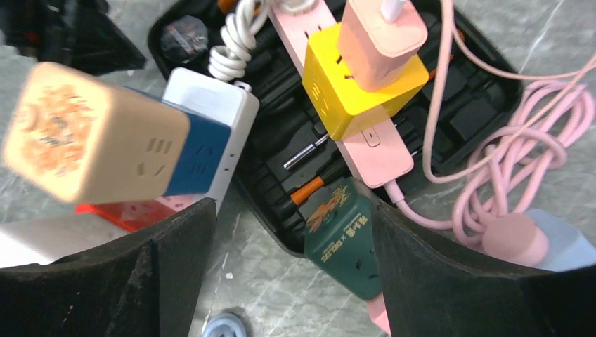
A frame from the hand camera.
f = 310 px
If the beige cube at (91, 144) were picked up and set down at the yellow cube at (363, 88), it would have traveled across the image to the right.
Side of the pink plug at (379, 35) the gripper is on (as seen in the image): left
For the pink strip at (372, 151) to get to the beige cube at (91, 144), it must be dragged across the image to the left.
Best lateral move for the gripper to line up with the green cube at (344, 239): right.
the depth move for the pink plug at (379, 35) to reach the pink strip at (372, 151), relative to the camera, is farther
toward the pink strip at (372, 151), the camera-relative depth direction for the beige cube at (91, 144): farther
